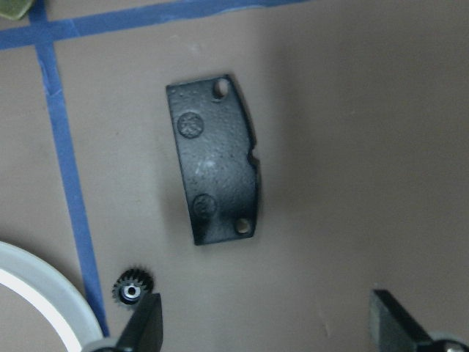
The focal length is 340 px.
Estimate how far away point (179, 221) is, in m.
0.200
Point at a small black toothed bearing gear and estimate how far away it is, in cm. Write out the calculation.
Position in the image: (134, 284)
Edges: (117, 302), (147, 272)
Span in pixels = √((147 − 117)² + (302 − 272)²) = 42 px
True span ≈ 2.5 cm
Depth = focal length × true span ÷ span in pixels = 340 × 2.5 ÷ 42 = 20.2 cm
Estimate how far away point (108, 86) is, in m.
0.187
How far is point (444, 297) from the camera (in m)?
0.204
